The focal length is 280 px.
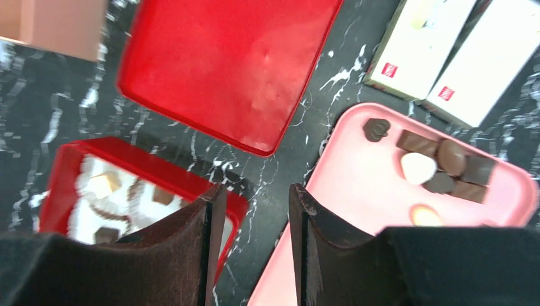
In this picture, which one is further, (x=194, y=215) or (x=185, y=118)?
(x=185, y=118)

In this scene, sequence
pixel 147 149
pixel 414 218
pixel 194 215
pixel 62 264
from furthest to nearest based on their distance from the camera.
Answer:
pixel 147 149 → pixel 414 218 → pixel 194 215 → pixel 62 264

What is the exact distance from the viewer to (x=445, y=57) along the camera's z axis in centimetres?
25.0

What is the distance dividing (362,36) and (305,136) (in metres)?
0.121

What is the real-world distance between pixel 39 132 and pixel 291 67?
1.075 ft

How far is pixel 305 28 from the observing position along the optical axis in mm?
292

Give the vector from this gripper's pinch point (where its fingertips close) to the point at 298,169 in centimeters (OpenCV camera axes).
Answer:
(4.0, -0.2, 16.8)

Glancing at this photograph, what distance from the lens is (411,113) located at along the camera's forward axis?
0.294 meters

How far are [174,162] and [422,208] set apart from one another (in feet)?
0.949

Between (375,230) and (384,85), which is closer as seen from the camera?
(384,85)

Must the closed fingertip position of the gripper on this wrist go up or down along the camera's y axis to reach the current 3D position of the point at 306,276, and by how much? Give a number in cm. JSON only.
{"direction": "down", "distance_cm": 1.8}

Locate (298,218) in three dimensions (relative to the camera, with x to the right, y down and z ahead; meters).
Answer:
(0.010, 0.023, 0.100)

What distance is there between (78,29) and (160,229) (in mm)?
306

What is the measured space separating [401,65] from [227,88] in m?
0.180

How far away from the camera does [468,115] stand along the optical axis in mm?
257

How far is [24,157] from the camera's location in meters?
0.357

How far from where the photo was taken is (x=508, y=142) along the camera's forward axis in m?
0.288

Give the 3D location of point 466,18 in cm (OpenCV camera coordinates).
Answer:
(17.7, -12.4, 24.7)

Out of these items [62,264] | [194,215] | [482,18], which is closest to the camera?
[62,264]

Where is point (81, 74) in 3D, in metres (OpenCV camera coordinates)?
(-0.228, -0.099, 0.330)

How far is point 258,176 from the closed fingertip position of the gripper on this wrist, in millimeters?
175

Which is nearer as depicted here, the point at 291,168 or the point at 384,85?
the point at 384,85

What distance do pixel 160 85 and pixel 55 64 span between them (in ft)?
0.453

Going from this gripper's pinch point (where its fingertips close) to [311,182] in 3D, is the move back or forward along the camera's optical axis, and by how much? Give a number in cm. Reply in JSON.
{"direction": "forward", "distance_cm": 16.2}

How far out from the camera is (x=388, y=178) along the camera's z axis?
12.00 inches

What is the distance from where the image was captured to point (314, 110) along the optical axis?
306 millimetres

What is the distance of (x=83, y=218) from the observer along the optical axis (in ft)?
1.139
